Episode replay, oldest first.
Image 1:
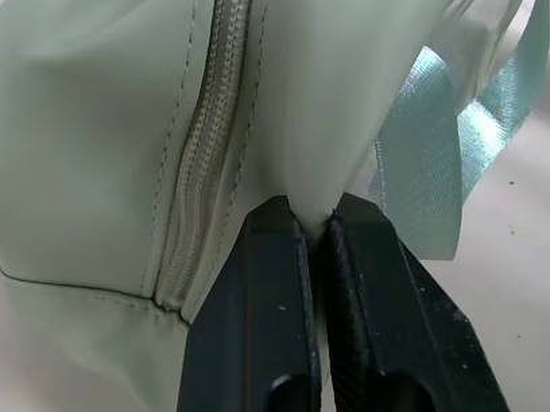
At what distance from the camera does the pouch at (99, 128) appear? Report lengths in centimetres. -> 10.5
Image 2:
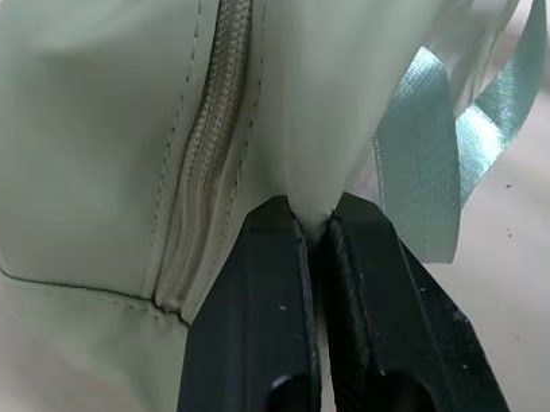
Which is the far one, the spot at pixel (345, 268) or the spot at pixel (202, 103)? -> spot at pixel (202, 103)
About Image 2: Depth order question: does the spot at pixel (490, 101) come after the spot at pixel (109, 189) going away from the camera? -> Yes.
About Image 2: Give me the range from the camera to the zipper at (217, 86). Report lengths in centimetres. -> 9.6
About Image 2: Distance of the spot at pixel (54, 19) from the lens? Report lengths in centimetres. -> 9.9
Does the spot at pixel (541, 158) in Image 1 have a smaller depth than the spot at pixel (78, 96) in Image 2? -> No.
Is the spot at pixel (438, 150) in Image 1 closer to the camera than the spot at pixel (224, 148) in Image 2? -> No.
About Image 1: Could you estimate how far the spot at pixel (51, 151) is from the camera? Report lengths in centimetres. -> 10.7
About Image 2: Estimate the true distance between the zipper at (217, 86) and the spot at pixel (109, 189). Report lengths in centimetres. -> 3.3
